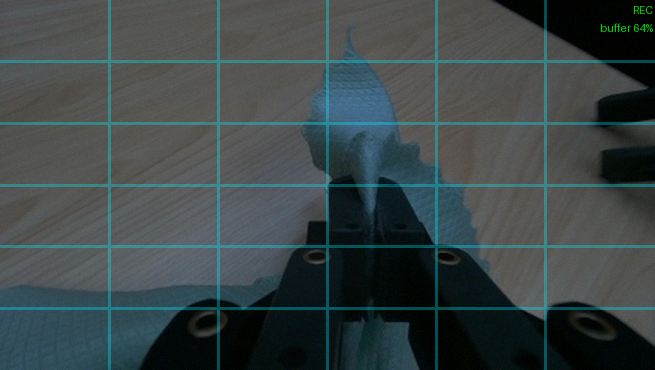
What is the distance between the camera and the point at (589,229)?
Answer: I'd say 20.1 cm.
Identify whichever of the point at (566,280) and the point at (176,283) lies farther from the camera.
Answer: Farther: the point at (566,280)
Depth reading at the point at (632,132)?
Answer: About 27.8 cm from the camera.
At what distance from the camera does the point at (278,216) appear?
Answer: Estimated at 16.4 cm.
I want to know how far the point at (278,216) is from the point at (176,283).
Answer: Looks like 5.3 cm.
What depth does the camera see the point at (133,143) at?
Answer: Its depth is about 17.3 cm.
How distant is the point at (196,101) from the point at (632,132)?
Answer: 34.2 cm
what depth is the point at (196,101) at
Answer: 20.0 cm.
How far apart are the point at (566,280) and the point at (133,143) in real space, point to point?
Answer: My estimate is 23.8 cm.
